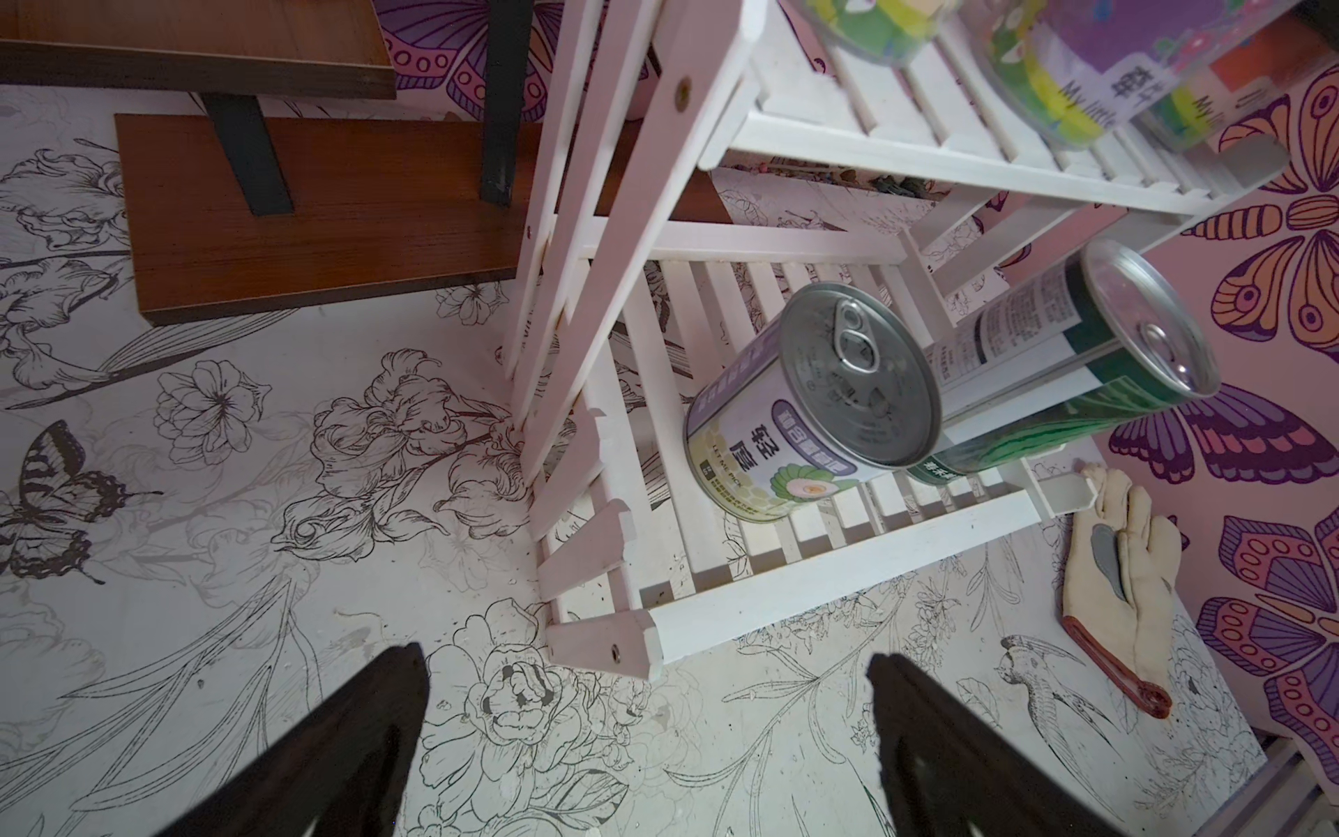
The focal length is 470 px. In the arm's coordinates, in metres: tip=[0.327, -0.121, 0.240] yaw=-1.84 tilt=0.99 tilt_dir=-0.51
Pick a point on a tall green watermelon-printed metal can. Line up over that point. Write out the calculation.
Tall green watermelon-printed metal can: pixel (1085, 350)
Spot straight below the gripper: (518, 673)
Error right in the image ~ 0.187 m
Error up in the image ~ 0.110 m
Image right, in the arm's axes = (cos(yaw), sin(yaw)) = (cos(-1.84), sin(-1.84)) = (-0.266, -0.964)
Image up, in the arm's axes = (-sin(yaw), cos(yaw)) = (0.964, -0.266)
Move = error right * image right + error up * image up = 0.187 * (-0.266, -0.964) + 0.110 * (0.964, -0.266) = (0.056, -0.210) m
Target = tip + move = (0.327, -0.121) + (0.056, -0.210) = (0.383, -0.331) m
Length of the move = sqrt(0.056**2 + (-0.210)**2) = 0.217 m
Lined up to begin with (within 0.02 m)? 0.217 >= 0.02, so no
